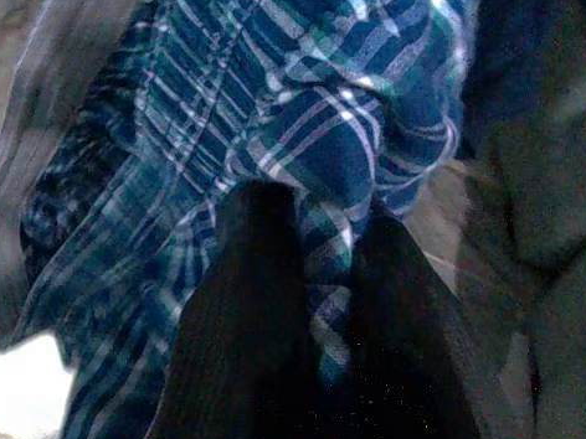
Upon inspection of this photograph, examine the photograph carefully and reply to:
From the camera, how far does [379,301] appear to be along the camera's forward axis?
6.3 centimetres

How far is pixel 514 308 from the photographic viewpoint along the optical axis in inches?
39.70

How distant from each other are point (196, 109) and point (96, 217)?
0.181 ft

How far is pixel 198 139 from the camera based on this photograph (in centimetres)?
12.1

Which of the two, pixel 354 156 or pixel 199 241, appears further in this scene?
pixel 199 241

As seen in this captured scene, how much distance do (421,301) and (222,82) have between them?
0.214 feet

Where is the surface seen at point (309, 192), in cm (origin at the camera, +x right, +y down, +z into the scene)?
(0.2, -0.4, 7.1)

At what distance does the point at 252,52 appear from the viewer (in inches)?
3.67

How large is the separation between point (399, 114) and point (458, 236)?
1060 mm

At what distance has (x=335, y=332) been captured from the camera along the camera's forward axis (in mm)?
65

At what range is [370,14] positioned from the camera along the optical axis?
0.244 ft

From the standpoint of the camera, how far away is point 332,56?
0.076 m

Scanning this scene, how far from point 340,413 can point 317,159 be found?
1.31 inches

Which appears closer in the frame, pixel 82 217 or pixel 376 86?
pixel 376 86

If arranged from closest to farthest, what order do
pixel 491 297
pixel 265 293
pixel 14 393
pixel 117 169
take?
pixel 265 293, pixel 117 169, pixel 14 393, pixel 491 297

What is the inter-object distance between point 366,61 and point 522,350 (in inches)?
39.20

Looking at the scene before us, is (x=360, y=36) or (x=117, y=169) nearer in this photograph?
(x=360, y=36)

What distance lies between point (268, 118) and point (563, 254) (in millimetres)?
967

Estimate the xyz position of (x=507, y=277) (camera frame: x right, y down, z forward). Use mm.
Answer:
(431, 115, 1050)

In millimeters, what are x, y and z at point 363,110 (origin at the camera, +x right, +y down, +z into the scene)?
(10, -16, 72)

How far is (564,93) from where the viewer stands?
36.54 inches

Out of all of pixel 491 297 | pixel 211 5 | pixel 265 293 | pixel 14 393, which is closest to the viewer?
pixel 265 293

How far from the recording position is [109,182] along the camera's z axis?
0.150 m
